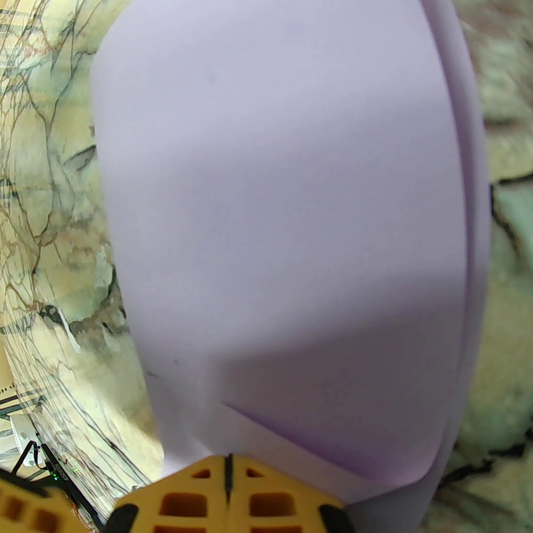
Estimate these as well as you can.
(1) Is the arm lined up on the paper at [290, 249], give or take 30 mm? Answer in JSON.
Solution: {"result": false}
